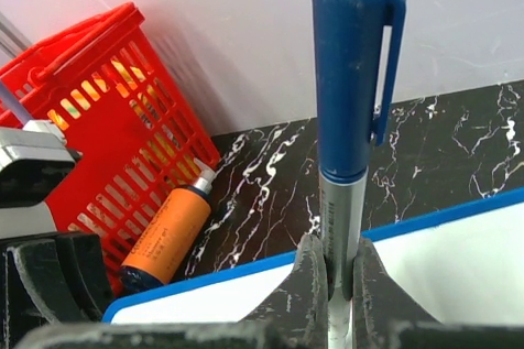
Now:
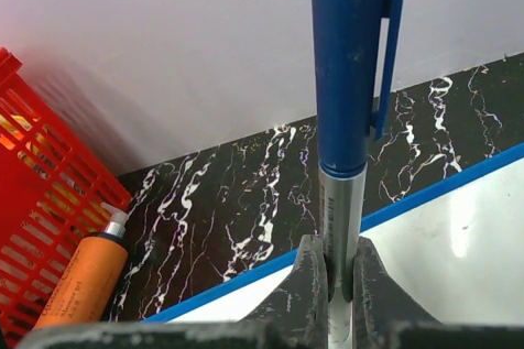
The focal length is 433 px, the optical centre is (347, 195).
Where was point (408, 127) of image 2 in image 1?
[510, 122]
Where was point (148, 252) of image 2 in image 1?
[229, 212]
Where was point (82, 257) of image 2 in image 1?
[171, 206]
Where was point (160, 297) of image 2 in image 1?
[235, 256]
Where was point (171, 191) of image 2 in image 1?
[257, 156]
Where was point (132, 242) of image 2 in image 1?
[216, 200]
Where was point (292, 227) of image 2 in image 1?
[372, 208]
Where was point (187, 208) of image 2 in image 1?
[271, 175]
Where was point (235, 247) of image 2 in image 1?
[312, 219]
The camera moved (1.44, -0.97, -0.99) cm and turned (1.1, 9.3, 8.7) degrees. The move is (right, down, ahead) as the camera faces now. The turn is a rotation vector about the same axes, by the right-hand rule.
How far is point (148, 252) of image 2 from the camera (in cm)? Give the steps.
Match in image 1: (229, 212)
Lens distortion: small
With the camera's turn undone = (229, 212) rotated by (-1.1, -9.3, -8.7) degrees = (154, 246)
Shift in x = 154 - 148 = 6 px, too small to triangulate
Depth ~ 54.1 cm
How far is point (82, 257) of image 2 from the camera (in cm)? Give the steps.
Match in image 1: (171, 206)
Lens distortion: small
With the camera's turn undone = (171, 206) rotated by (-1.1, -9.3, -8.7) degrees = (87, 250)
Shift in y = 250 - 257 = -7 px, too small to triangulate
Depth ~ 49.6 cm
